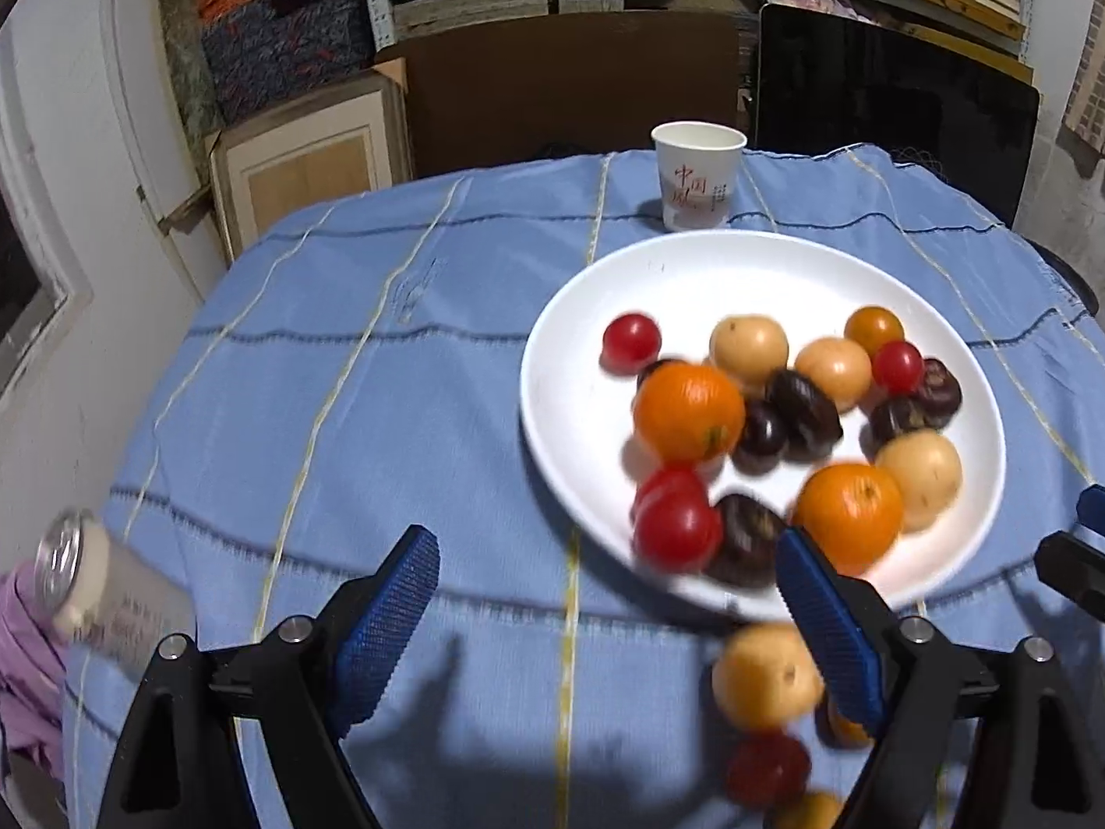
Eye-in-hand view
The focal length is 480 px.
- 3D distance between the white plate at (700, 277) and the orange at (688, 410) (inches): 6
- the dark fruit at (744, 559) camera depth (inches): 6
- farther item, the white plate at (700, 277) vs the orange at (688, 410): white plate
